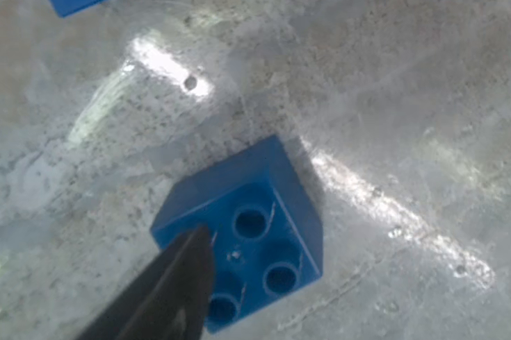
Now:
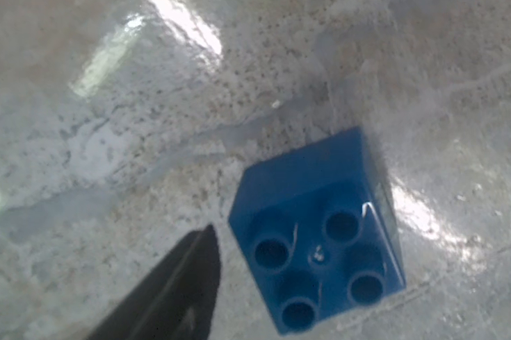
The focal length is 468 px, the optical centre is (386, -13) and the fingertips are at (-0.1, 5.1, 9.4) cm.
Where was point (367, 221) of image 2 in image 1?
[277, 218]
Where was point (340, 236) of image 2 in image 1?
[249, 232]
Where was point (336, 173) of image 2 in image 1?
[248, 177]
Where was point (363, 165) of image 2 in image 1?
[278, 169]
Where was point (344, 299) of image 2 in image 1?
[263, 292]
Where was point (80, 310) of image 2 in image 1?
[32, 336]
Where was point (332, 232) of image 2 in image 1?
[241, 229]
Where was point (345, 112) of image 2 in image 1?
[261, 122]
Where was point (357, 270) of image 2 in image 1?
[270, 263]
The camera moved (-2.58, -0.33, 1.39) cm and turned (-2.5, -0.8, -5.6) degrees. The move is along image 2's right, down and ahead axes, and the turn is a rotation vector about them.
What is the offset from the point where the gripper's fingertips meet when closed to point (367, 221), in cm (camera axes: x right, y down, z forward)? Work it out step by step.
In image 1: (277, 218)
Lens distortion: small
With the camera's turn undone = (277, 218) rotated by (2.5, 0.8, 5.6) degrees = (265, 181)
Disparity in x = 265 - 367 = -102 px
Pixels from centre = 265 - 386 = -121 px
Depth = (focal length × move right - pixels from centre × move ahead) / disparity = (468 × (-2.58) - (-121) × 1.39) / (-102) = (-1207.44 - (-168.19)) / (-102) = -1039.25 / (-102) = 10.2 cm
Right of the camera ≈ -0.4 cm
Down from the camera ≈ 4.8 cm
From the fingertips = (right, down, depth) - fingertips = (-0.4, 4.8, 10.2) - (-0.1, 5.1, 9.4) = (-0.3, -0.3, 0.8) cm
Would the fingertips close on that exact spot? maybe
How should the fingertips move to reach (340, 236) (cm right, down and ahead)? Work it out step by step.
In image 1: (249, 232)
Lens distortion: small
With the camera's turn undone = (249, 232) rotated by (2.5, 0.8, 5.6) degrees = (237, 192)
Disparity in x = 237 - 340 = -103 px
Pixels from centre = 237 - 386 = -149 px
Depth = (focal length × move right - pixels from centre × move ahead) / disparity = (468 × (-2.58) - (-149) × 1.39) / (-103) = (-1207.44 - (-207.11)) / (-103) = -1000.33 / (-103) = 9.7 cm
Right of the camera ≈ -0.9 cm
Down from the camera ≈ 4.8 cm
From the fingertips = (right, down, depth) - fingertips = (-0.9, 4.8, 9.7) - (-0.1, 5.1, 9.4) = (-0.8, -0.3, 0.3) cm
Would the fingertips close on that exact spot? yes
